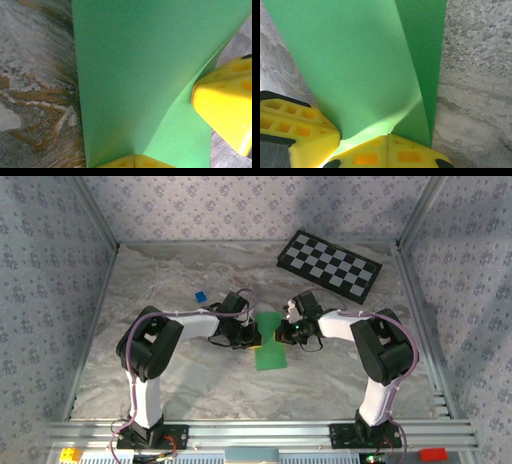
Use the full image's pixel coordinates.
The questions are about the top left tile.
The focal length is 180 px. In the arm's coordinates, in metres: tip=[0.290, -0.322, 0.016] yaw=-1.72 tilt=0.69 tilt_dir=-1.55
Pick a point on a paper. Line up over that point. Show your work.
Paper: pixel (137, 67)
Going straight down, the gripper lands at: (132, 164)
Error right in the picture ≈ 0.001 m
Error up in the picture ≈ 0.050 m
Picture right, in the arm's axes = (cos(yaw), sin(yaw)) = (cos(-1.72), sin(-1.72)) = (-0.149, -0.989)
Picture up, in the arm's axes = (-sin(yaw), cos(yaw)) = (0.989, -0.149)
Move = error right × picture right + error up × picture up = 0.001 × (-0.149, -0.989) + 0.050 × (0.989, -0.149) = (0.049, -0.008) m
Target = tip + move = (0.290, -0.322) + (0.049, -0.008) = (0.339, -0.330) m
Distance to move = √(0.049² + (-0.008)²) = 0.050 m
Lined up before moving (within 0.02 m)? 0.050 ≥ 0.02, so no
